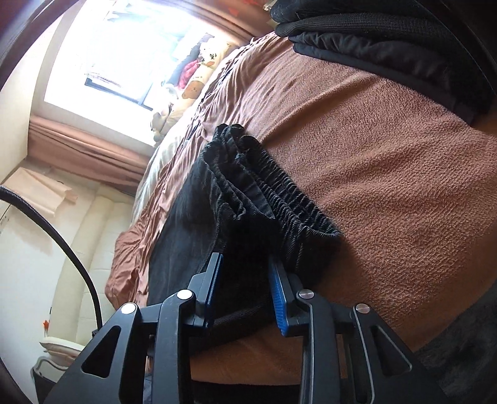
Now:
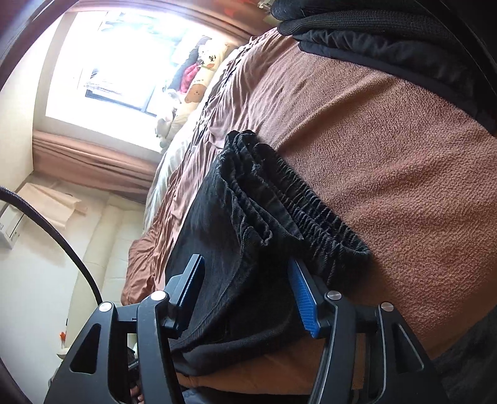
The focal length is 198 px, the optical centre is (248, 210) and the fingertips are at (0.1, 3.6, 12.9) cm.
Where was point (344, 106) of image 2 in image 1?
[327, 102]
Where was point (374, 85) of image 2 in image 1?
[356, 83]
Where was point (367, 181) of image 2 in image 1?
[342, 168]
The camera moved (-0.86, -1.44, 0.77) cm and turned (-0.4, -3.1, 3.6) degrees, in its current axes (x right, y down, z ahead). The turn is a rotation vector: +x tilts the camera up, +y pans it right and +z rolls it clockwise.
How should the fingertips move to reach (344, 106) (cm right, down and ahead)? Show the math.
In image 1: (327, 102)
Lens distortion: significant, but it mostly cancels in the depth
With the camera's turn undone = (327, 102) rotated by (0.4, 3.1, -3.6) degrees = (333, 92)
Parallax in y = 92 - 106 = -14 px
Pixels from centre = 92 - 210 = -118 px
Depth = (focal length * move down - pixels from centre * move ahead) / parallax = (198 * (-1.44) - (-118) * 0.77) / (-14) = (-285.12 - (-90.86)) / (-14) = -194.26 / (-14) = 13.9 cm
Right of the camera ~ 8.3 cm
Down from the camera ~ -9.0 cm
Offset = (right, down, depth) - fingertips = (8.3, -9.0, 13.9) - (0.1, 3.6, 12.9) = (8.2, -12.6, 1.0) cm
Between the fingers? no
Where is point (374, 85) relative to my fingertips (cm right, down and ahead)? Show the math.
In image 1: (356, 83)
Lens distortion: too large to triangulate
Depth ~ 10.9 cm
Right of the camera ~ 10.0 cm
Down from the camera ~ -9.9 cm
Offset = (right, down, depth) - fingertips = (10.0, -9.9, 10.9) - (0.1, 3.6, 12.9) = (9.9, -13.5, -2.0) cm
Between the fingers? no
